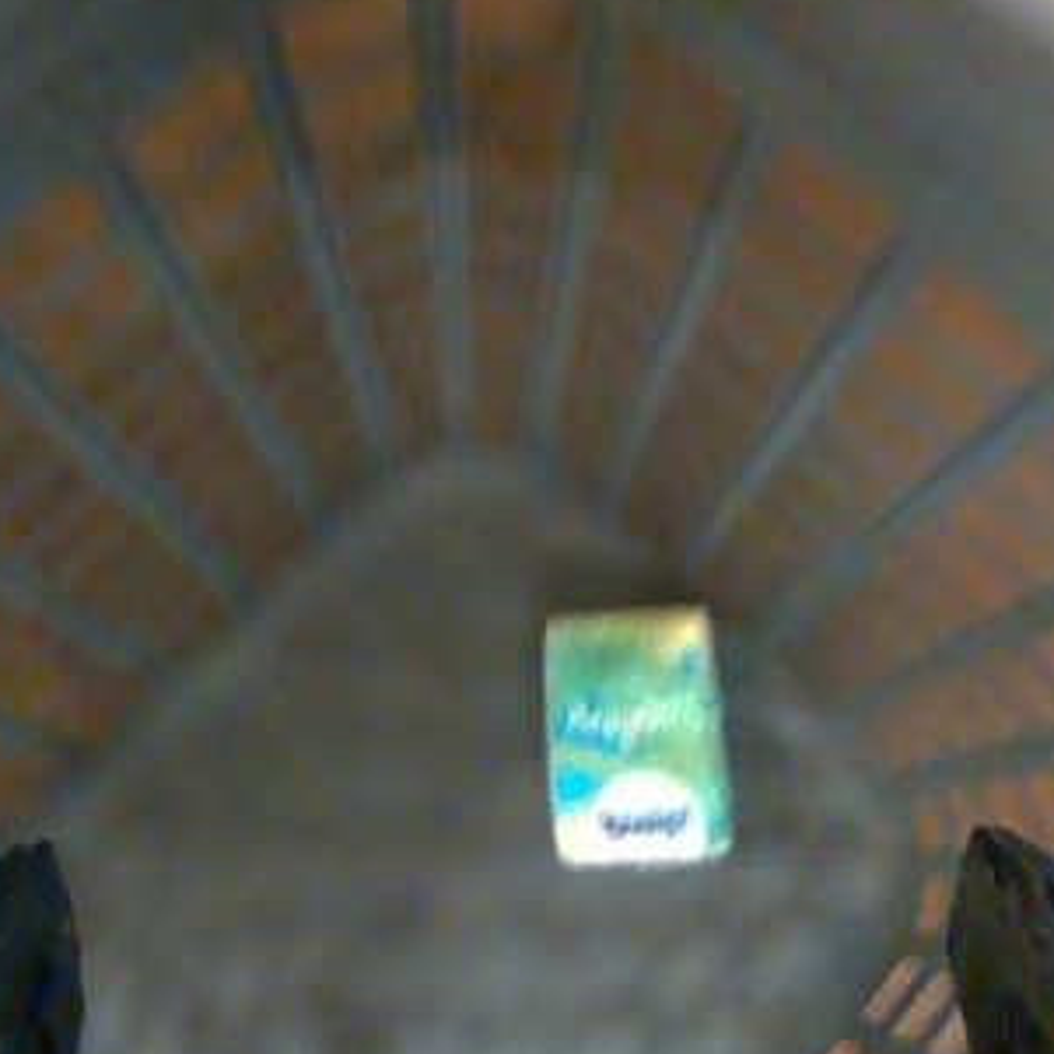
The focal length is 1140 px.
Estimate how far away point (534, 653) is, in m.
0.392
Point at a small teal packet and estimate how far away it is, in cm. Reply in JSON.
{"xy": [639, 744], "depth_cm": 35.7}
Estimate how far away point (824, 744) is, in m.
0.383
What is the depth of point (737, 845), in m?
0.373
